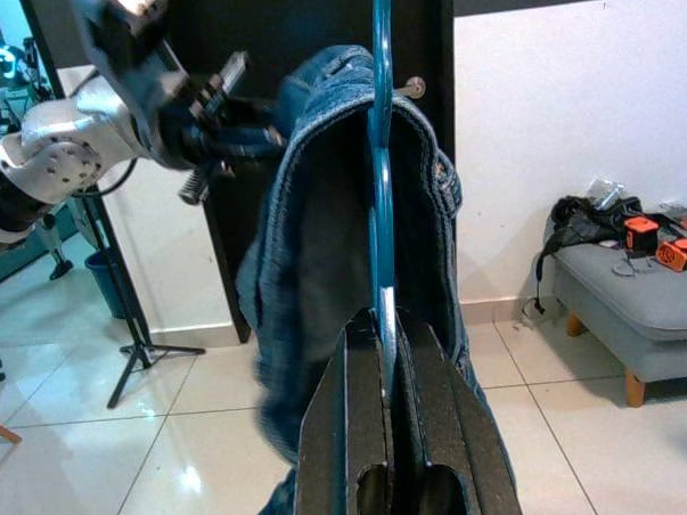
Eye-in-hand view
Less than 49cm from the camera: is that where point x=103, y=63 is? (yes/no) Yes
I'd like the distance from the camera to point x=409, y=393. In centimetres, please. 7.6cm
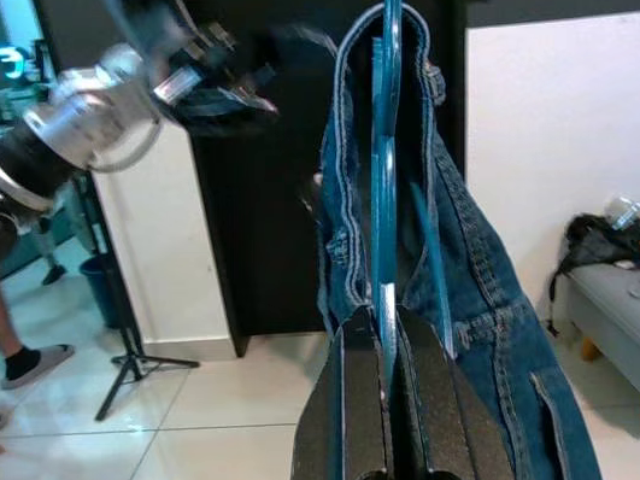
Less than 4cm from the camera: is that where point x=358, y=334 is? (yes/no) No
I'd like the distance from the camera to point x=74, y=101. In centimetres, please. 40.7cm
